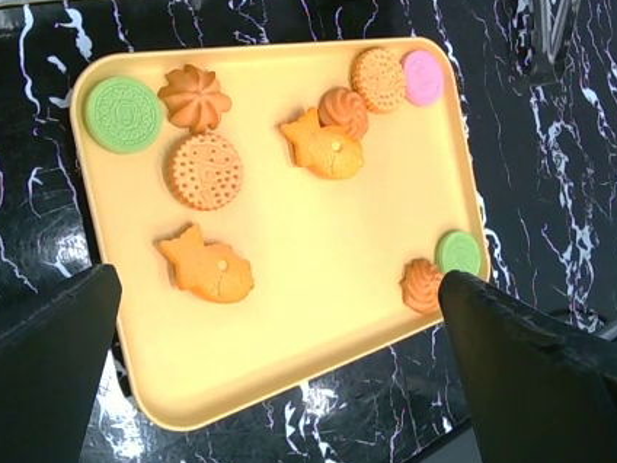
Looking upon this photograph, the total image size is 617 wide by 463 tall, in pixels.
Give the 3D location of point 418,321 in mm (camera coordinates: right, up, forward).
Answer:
(84, -68, 441)

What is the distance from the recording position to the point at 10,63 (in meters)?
0.294

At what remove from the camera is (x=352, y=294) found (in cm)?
41.3

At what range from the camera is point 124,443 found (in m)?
0.322

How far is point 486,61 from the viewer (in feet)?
1.679

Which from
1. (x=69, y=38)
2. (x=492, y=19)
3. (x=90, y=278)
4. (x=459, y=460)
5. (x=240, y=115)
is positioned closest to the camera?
(x=90, y=278)

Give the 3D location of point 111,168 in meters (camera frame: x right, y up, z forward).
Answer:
(-0.113, 0.036, 0.319)

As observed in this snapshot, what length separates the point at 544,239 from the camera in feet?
1.800

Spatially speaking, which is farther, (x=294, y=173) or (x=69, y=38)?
(x=294, y=173)

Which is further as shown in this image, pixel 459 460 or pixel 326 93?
pixel 459 460

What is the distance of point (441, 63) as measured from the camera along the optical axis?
462mm

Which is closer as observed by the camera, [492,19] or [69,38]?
[69,38]

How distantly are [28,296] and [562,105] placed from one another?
0.516 meters

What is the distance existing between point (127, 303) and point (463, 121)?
0.321 m

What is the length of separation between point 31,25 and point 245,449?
0.283 meters

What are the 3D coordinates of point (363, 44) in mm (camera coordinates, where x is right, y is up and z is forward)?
(40, 138, 415)

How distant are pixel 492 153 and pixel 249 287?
276mm

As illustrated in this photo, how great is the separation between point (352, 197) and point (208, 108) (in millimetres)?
128

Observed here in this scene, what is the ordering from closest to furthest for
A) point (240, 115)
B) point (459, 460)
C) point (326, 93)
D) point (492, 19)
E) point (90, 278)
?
point (90, 278) < point (240, 115) < point (326, 93) < point (459, 460) < point (492, 19)

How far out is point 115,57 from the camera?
311 mm

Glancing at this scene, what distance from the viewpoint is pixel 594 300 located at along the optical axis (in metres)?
0.590

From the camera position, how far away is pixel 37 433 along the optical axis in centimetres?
10.0

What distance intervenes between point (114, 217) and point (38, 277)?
5.1 cm
